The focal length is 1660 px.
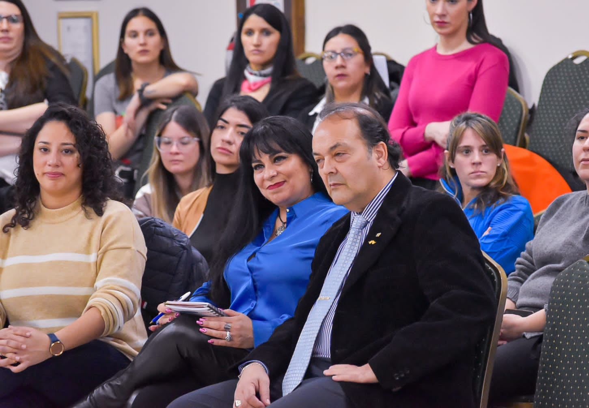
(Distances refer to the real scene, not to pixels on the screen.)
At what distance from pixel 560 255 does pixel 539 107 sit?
271cm

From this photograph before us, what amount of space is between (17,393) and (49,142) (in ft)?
2.76

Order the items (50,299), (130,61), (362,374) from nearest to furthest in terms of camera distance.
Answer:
1. (362,374)
2. (50,299)
3. (130,61)

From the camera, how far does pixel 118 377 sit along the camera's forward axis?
459 centimetres

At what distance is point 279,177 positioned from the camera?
187 inches

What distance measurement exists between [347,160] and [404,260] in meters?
0.38

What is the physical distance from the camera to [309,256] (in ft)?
15.1

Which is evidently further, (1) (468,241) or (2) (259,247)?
(2) (259,247)

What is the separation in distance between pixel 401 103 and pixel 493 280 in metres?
3.56

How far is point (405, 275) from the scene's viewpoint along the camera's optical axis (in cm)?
361

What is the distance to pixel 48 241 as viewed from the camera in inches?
196

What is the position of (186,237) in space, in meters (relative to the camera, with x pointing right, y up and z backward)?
(-0.36, -0.11, -5.60)

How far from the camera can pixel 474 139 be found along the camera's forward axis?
5988mm

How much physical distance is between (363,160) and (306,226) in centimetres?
81

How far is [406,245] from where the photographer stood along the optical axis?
3656mm

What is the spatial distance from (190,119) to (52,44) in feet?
15.4

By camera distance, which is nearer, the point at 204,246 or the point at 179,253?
the point at 179,253

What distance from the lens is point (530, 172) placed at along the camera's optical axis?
6.48 meters

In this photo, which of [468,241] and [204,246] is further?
[204,246]

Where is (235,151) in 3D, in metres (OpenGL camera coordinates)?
(-0.24, 0.21, -6.64)

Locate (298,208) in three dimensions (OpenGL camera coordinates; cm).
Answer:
(1, -1, -478)

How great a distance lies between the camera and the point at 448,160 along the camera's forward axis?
6.17 metres

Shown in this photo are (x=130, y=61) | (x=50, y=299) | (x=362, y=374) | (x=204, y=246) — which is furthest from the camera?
(x=130, y=61)
